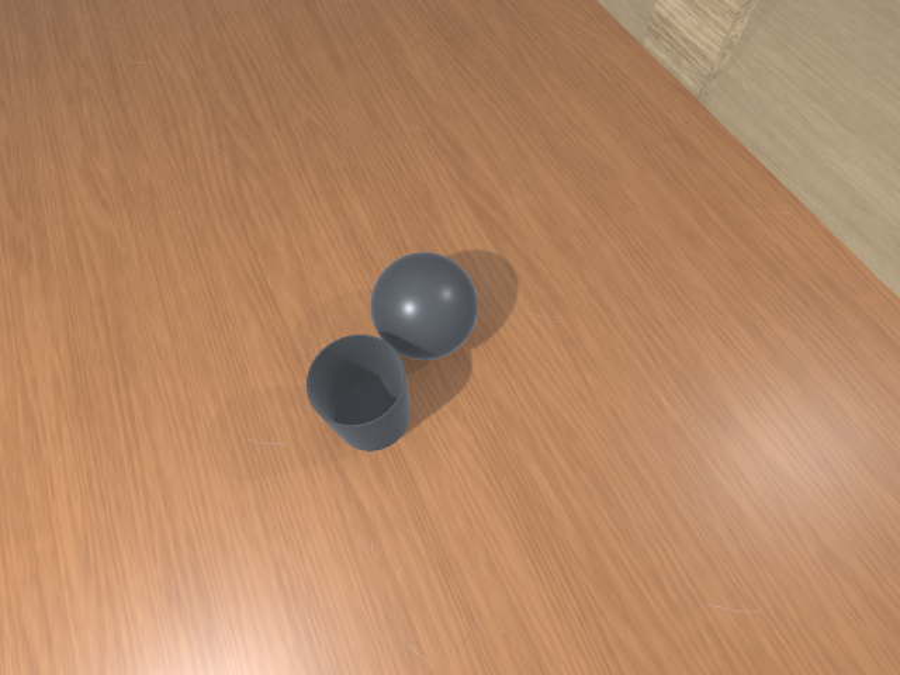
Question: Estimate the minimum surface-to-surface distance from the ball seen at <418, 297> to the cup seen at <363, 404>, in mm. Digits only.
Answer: 10

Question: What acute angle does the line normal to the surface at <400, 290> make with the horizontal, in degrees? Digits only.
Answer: 66

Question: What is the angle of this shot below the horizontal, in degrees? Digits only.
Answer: 64

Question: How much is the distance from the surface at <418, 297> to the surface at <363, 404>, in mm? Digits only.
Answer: 89

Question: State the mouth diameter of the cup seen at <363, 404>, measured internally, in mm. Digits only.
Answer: 55

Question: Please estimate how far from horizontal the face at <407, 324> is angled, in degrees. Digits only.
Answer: 50

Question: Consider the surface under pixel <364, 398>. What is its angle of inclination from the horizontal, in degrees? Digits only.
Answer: 0

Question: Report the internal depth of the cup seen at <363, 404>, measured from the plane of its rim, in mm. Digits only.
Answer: 59

